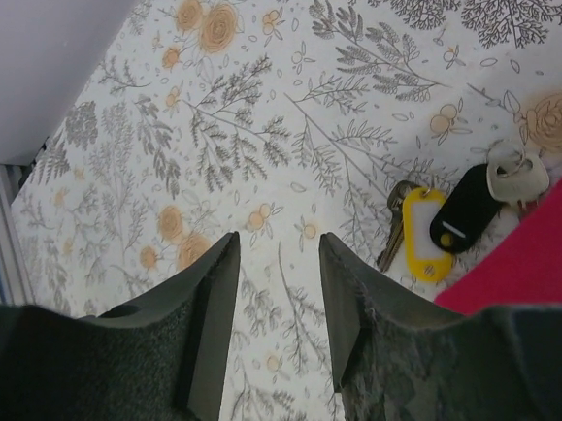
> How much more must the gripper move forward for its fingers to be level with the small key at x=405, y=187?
The small key at x=405, y=187: 5.4 cm.
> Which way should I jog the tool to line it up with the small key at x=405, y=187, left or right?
That's right.
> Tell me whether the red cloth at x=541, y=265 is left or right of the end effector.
The answer is right.
